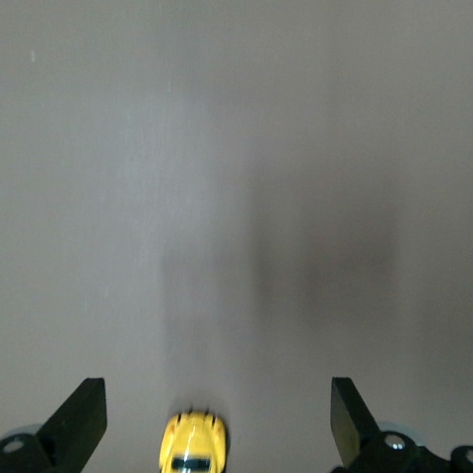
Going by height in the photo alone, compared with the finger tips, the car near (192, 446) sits lower.
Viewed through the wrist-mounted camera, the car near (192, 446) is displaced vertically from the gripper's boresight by 3.1 inches down.
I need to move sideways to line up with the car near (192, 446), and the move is 0.9 inches to the left.
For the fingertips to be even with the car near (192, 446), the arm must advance 3.0 inches.
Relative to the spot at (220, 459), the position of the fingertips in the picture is higher.
